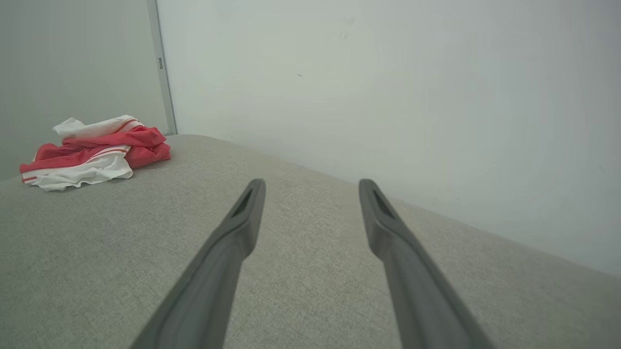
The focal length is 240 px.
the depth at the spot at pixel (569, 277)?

26.5 centimeters

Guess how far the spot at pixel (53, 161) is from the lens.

36.3 centimeters

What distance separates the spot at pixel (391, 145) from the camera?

53.5 centimeters

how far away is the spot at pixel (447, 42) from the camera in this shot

42.3 centimeters

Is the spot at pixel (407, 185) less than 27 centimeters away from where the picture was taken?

No

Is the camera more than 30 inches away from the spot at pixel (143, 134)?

No

